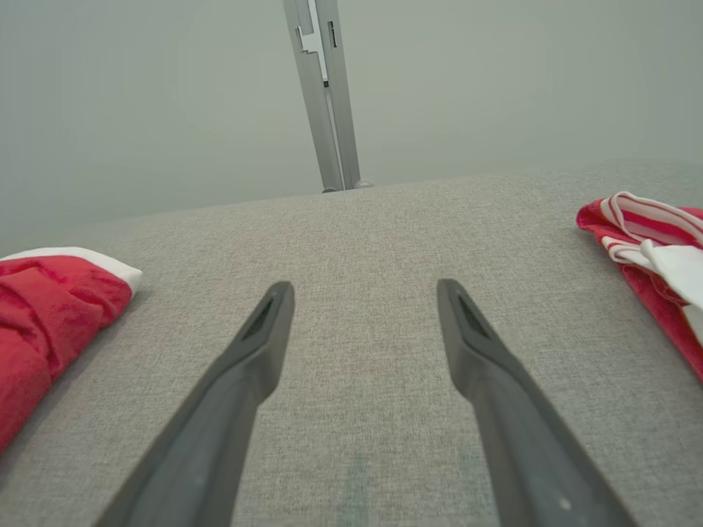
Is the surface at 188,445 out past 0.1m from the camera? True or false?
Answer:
False.
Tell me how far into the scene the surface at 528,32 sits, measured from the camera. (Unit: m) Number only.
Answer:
0.532
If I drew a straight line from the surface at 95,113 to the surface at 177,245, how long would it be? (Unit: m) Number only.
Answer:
0.490
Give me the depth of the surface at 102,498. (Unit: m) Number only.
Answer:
0.157
